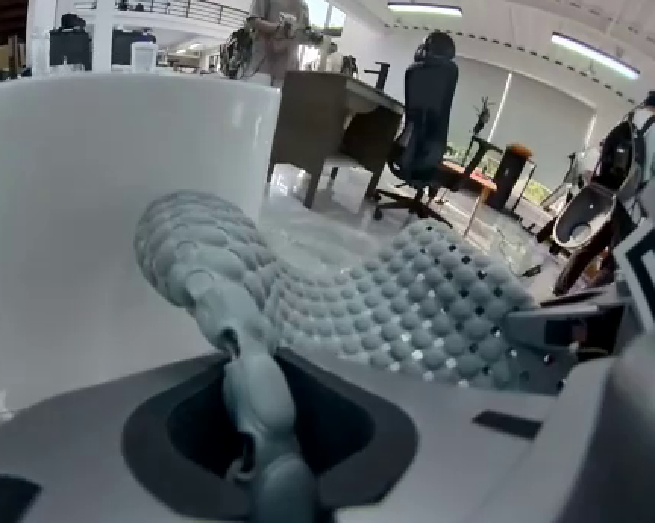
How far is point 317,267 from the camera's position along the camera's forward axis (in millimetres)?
897

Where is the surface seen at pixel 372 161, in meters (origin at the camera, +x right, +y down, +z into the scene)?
(0.373, -0.769, 1.729)

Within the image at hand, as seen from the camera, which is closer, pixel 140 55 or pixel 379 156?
pixel 140 55

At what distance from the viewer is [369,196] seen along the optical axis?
72.51 inches

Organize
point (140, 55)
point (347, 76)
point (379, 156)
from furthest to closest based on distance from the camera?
point (379, 156), point (347, 76), point (140, 55)

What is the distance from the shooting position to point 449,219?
2.152m

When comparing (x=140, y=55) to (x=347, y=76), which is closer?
(x=140, y=55)

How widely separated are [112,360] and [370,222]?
1394mm

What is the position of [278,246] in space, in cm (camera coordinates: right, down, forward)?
(-19.9, -6.1, 92.0)

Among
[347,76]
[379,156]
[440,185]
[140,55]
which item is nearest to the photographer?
[140,55]

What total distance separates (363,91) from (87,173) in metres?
1.309

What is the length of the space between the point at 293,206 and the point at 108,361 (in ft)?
3.726

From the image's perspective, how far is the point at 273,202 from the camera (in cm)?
125.1

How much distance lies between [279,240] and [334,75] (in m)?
0.863

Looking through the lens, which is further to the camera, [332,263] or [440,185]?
[440,185]

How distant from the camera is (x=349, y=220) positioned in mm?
1354

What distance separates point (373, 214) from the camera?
4.934 ft

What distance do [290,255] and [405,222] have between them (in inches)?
41.83

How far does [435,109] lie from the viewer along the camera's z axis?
3.557ft

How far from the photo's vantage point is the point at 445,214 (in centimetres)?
222.9

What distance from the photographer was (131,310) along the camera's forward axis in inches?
10.28

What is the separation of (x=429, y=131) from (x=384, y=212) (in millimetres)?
637

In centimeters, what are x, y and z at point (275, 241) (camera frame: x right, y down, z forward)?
(-21.6, -8.2, 94.0)
